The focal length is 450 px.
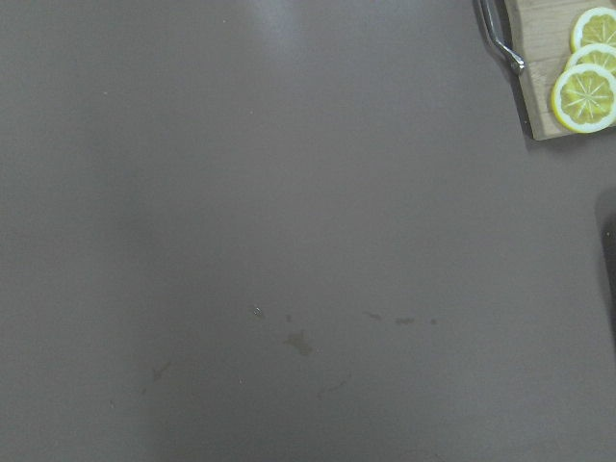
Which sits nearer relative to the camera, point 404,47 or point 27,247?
point 27,247

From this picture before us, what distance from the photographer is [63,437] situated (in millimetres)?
341

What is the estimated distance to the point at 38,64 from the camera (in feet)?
1.171

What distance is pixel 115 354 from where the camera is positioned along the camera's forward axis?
34.8 cm

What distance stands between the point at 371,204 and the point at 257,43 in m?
0.164

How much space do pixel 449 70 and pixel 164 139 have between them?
24.8 cm

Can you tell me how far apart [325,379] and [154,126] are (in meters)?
0.247

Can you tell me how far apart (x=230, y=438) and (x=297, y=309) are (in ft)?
0.371

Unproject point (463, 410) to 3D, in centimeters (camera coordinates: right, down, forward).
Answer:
(12.8, 14.6, 36.9)

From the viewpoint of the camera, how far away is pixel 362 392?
1.191 feet

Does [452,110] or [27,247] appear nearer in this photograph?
[27,247]

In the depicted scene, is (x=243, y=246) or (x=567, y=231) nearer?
(x=243, y=246)

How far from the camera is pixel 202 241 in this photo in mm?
360

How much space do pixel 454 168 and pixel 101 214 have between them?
292 mm

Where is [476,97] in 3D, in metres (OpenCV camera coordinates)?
(0.146, -0.118, 0.387)

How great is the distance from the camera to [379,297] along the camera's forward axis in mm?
369

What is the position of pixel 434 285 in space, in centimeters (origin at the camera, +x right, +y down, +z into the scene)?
(10.5, 4.3, 37.4)

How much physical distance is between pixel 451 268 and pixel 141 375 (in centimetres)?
26.5

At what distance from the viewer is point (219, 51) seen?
370 millimetres

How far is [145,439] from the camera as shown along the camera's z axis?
0.346 m

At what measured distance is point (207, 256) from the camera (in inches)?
14.14
